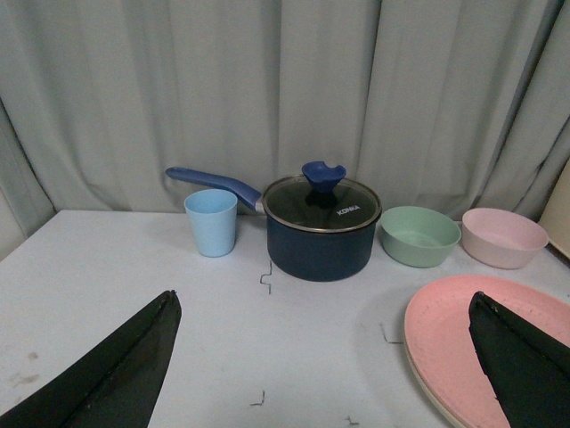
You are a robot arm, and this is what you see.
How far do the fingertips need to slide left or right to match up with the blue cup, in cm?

left by 10.9cm

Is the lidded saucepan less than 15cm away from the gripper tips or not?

no

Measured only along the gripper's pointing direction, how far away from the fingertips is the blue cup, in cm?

35.8cm

